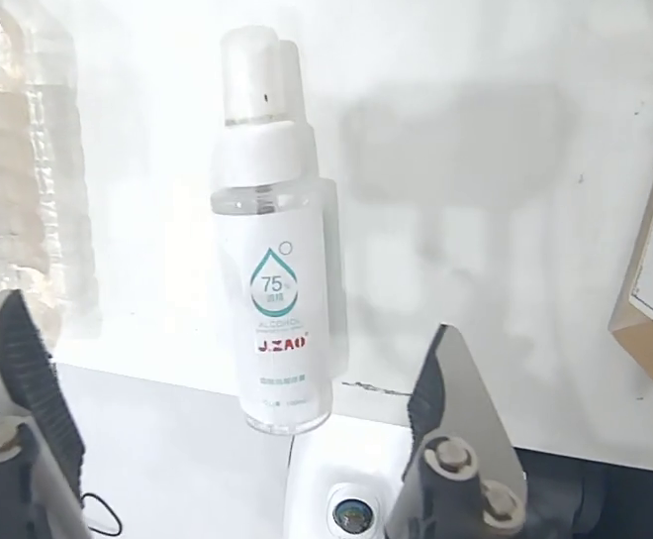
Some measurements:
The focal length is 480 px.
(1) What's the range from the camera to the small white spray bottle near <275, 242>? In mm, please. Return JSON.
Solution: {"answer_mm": 150}
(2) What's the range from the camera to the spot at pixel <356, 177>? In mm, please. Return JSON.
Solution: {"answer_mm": 186}
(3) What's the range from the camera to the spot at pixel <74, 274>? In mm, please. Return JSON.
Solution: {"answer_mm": 207}
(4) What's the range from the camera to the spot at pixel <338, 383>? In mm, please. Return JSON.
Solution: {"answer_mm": 216}
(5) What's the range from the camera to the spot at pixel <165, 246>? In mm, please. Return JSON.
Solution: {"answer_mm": 200}
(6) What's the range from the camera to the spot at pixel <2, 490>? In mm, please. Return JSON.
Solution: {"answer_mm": 63}
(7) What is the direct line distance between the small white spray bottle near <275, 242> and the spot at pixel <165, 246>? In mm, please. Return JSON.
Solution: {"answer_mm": 73}
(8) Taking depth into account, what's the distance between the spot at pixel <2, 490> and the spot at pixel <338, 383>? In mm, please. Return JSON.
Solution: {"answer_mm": 164}
